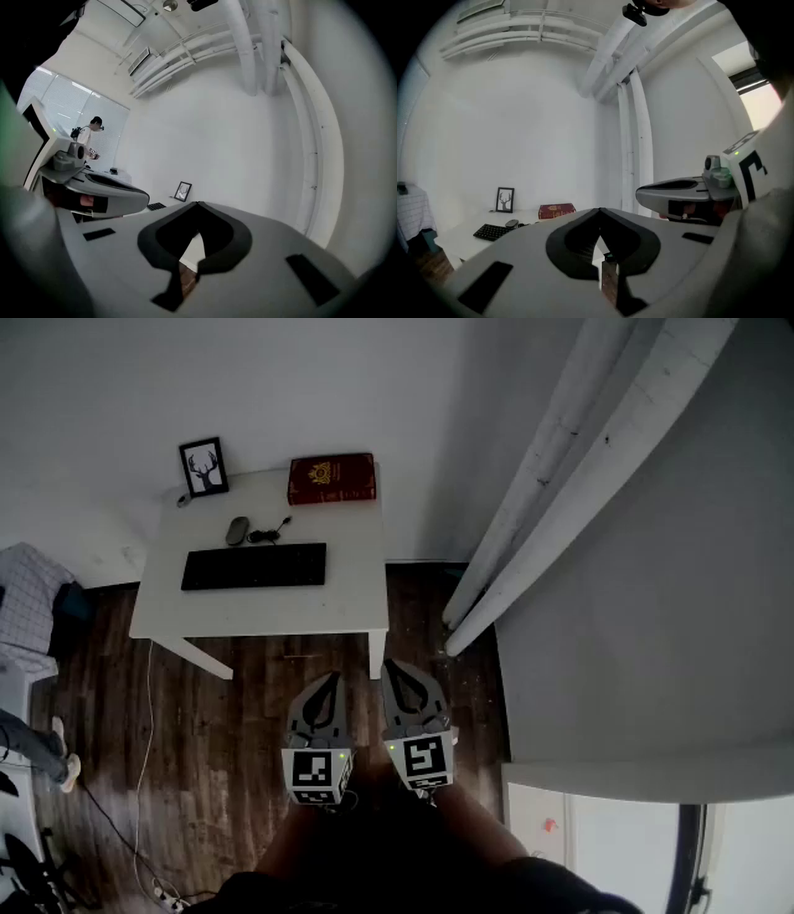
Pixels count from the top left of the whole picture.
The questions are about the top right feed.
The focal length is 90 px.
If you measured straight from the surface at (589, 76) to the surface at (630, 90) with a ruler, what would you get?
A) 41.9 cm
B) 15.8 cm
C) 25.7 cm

A

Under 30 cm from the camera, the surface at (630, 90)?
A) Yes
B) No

B

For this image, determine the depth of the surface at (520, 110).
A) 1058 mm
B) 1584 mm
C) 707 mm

C

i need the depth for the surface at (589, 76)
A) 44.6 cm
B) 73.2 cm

B

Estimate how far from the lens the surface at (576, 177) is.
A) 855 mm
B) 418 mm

A

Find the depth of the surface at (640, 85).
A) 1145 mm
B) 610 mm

B

